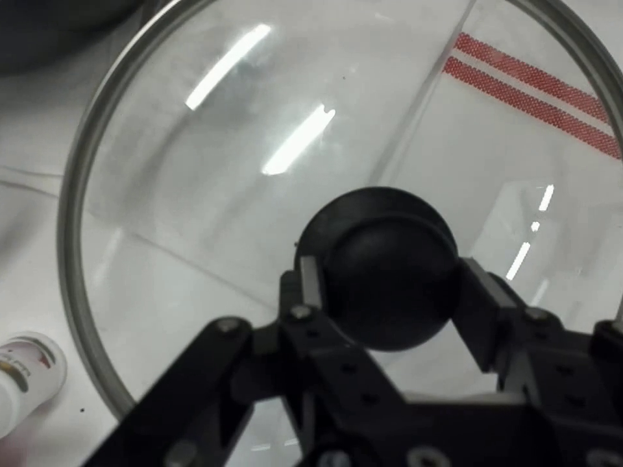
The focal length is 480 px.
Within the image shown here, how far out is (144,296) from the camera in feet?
0.928

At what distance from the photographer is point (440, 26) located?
270 mm

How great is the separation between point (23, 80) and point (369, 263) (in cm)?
22.6

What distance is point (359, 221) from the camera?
0.527 ft

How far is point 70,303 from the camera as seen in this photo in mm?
196

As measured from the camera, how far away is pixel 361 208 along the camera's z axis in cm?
16.7

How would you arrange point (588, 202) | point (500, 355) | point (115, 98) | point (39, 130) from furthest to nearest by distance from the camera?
point (588, 202) → point (39, 130) → point (115, 98) → point (500, 355)

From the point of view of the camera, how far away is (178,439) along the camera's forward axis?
83mm

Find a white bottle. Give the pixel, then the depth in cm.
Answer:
[2, 388], 23.5 cm

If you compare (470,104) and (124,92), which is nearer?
(124,92)

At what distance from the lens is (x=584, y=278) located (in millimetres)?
296

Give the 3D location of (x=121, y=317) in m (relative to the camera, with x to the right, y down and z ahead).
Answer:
(-0.115, 0.051, 0.284)

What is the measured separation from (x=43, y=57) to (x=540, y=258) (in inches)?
11.65

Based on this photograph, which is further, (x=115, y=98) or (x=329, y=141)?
(x=329, y=141)

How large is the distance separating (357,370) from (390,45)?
222 millimetres

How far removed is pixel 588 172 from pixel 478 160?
6.7 cm

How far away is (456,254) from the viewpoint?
16.4 centimetres

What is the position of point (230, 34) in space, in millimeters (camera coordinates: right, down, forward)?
(-45, -111, 263)
